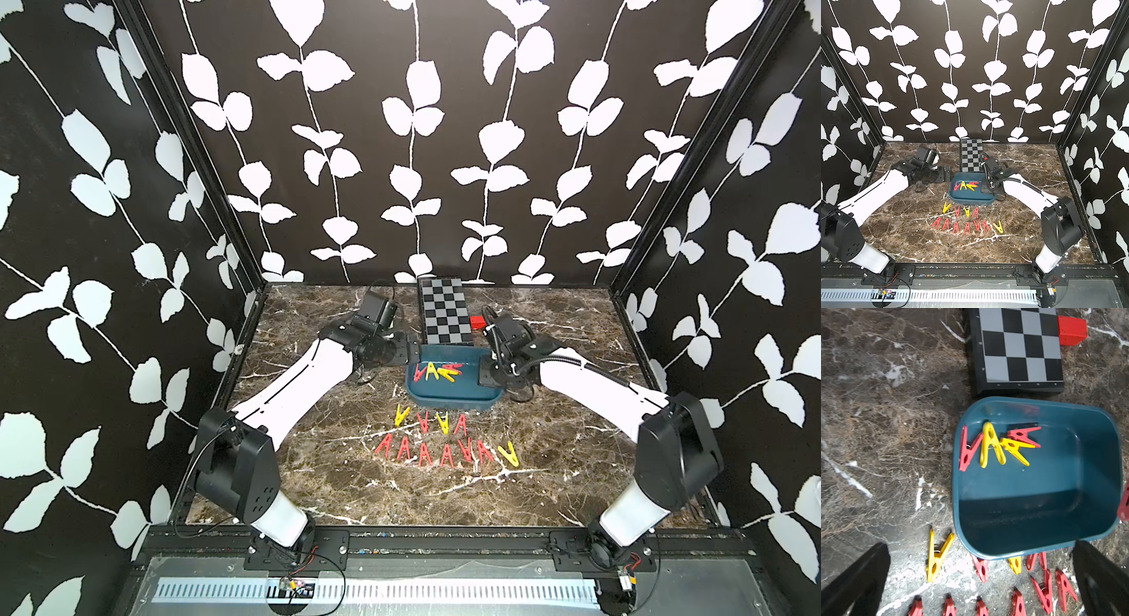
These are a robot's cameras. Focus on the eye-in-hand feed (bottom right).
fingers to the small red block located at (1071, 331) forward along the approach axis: 28.1 cm
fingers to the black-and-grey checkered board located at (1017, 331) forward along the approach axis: 24.1 cm
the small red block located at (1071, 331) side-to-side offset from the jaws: Right: 14.9 cm
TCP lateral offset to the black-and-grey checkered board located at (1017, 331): Right: 5.5 cm
